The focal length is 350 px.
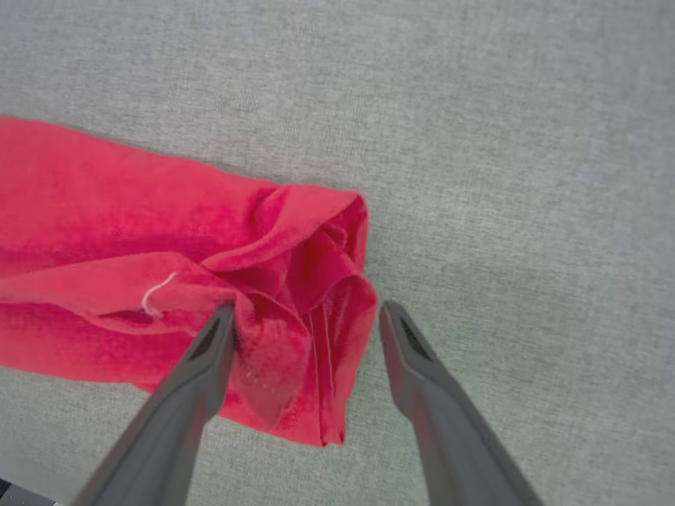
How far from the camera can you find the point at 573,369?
5.50 inches

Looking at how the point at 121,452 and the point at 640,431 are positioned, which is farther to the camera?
the point at 640,431

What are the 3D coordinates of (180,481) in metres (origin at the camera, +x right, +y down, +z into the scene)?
(-0.029, 0.043, 0.059)

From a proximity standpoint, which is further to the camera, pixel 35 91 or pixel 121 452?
pixel 35 91

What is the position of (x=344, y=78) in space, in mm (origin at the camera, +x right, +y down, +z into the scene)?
(3, -73, 153)

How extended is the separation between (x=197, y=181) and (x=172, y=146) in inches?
1.24

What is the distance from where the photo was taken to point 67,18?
0.166 metres

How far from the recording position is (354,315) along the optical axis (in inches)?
5.30

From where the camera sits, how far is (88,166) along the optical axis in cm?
14.7

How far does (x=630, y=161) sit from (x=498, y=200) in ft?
0.171

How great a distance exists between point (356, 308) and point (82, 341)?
0.125 metres

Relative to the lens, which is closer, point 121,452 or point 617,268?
point 121,452

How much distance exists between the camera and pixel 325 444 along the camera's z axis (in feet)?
0.468

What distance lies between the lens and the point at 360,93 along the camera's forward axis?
15.2 cm

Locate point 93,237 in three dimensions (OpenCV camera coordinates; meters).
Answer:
(-0.109, -0.007, 0.145)

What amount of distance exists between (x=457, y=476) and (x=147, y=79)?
190 millimetres

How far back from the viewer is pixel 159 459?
56 millimetres

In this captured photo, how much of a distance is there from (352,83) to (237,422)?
0.510ft

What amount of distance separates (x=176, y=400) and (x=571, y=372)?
145 millimetres

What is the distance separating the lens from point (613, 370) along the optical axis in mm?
139

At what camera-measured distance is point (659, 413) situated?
0.137m
